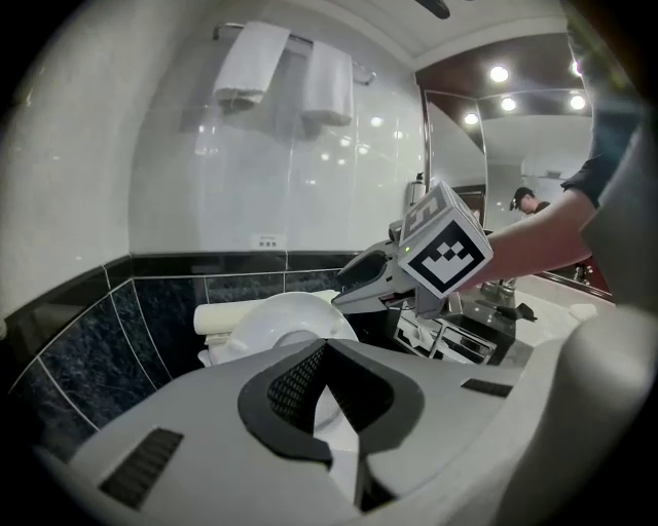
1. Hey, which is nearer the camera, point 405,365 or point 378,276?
Point 405,365.
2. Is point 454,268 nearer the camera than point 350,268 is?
Yep.
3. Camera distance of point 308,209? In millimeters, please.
Around 462 mm.
